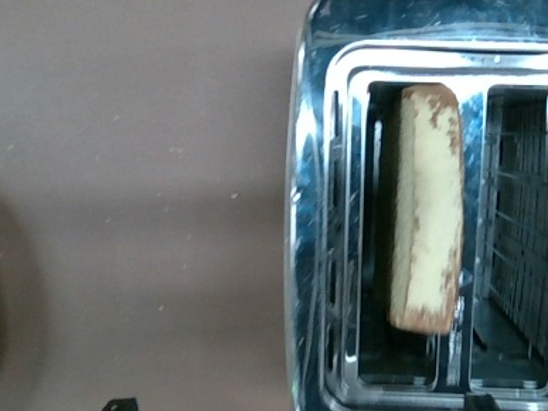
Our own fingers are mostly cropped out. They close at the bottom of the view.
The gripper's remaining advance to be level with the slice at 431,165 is 5 cm.
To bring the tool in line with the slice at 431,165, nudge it right.
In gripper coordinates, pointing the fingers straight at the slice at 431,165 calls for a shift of 5 cm right and 7 cm up.
